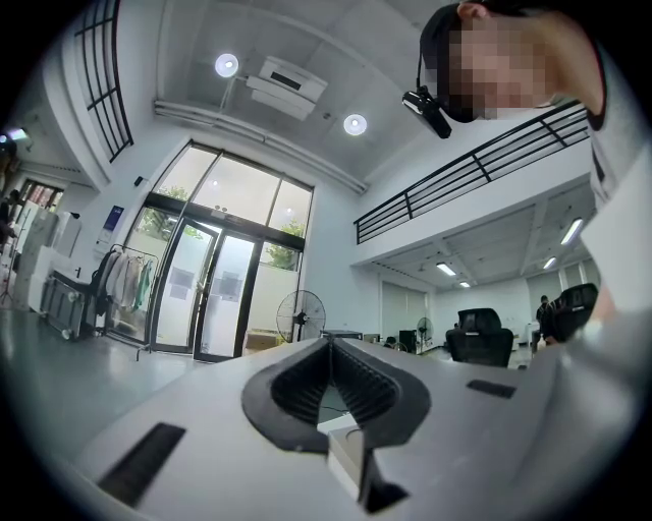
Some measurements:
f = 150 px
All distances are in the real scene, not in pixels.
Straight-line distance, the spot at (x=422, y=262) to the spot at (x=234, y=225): 15.0 ft.
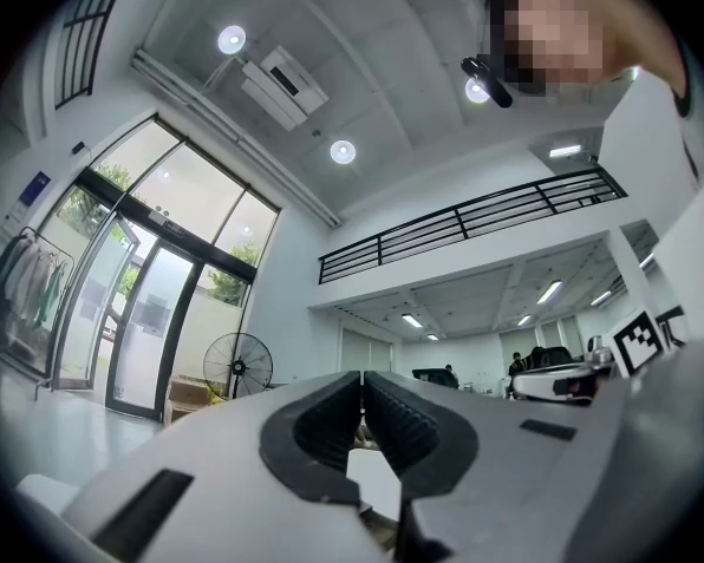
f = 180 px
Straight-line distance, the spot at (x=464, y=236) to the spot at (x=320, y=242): 10.9 ft.
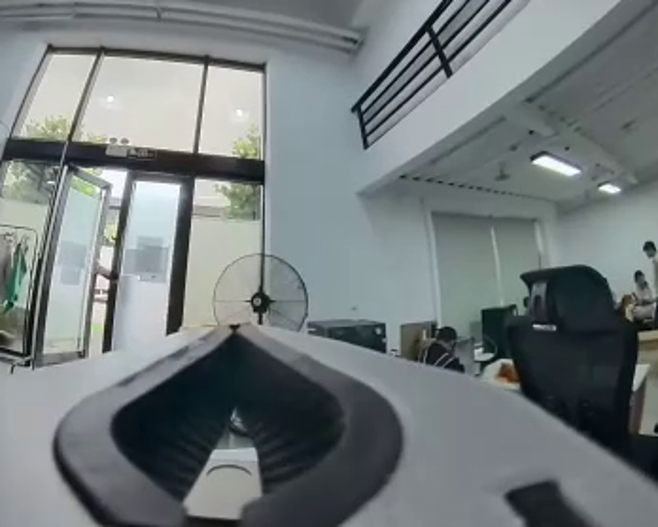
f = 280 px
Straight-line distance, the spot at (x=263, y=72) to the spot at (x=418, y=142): 8.8 ft.
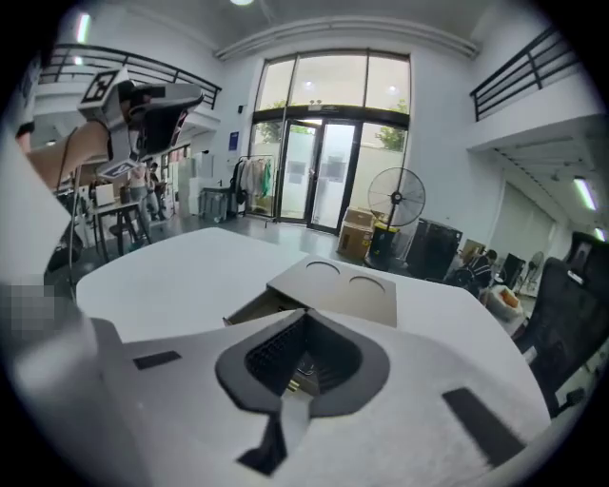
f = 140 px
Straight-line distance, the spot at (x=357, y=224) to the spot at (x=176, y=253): 8.0 ft.
